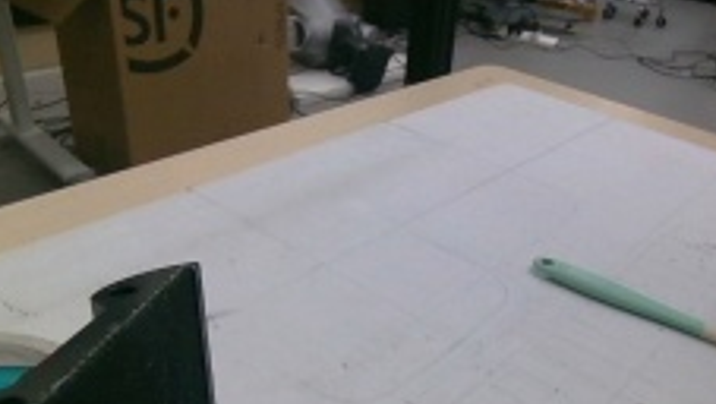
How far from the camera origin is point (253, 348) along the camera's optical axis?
34.0 cm

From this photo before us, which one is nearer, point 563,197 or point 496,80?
point 563,197

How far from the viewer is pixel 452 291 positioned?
15.35 inches

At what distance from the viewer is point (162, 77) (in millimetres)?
1677

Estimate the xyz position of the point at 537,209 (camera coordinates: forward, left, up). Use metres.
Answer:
(0.489, -0.131, -0.006)

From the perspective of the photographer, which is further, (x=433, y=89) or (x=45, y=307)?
(x=433, y=89)

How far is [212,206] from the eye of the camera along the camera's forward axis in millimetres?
470

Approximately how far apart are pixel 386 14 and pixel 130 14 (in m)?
1.921

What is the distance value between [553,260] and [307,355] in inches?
6.67

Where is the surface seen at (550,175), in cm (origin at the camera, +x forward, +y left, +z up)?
(54.8, -15.7, 2.2)

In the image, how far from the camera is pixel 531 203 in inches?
19.63

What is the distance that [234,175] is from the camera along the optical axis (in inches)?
20.24

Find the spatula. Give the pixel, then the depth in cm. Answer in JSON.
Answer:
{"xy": [622, 298], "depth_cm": 38.2}

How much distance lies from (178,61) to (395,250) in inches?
54.47

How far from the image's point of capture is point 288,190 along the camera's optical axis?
0.495 meters

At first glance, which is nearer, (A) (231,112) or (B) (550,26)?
(A) (231,112)

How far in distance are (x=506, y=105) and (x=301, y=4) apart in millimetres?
2011

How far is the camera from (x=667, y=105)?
2820mm
